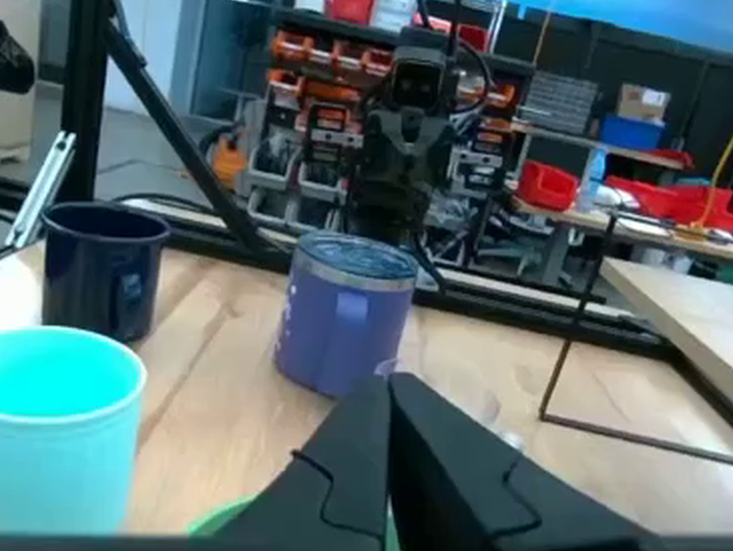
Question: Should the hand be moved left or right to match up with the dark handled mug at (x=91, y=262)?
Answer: Left.

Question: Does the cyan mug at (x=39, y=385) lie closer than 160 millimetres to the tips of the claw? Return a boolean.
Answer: False

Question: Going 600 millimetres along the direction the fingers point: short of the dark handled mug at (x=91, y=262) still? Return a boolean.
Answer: False

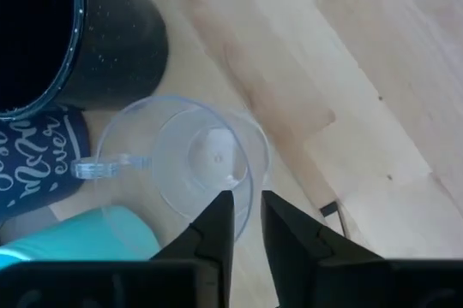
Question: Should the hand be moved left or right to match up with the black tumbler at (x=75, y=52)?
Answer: Left.

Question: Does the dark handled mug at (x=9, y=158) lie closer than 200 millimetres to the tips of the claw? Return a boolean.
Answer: True

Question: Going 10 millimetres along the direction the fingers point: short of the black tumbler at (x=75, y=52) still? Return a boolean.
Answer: True

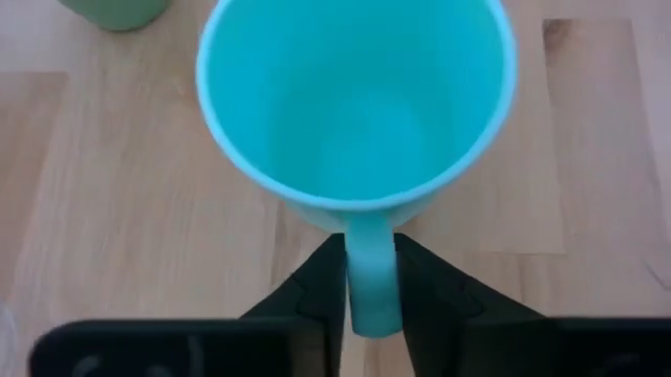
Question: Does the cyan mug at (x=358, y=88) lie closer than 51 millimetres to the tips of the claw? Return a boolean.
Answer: False

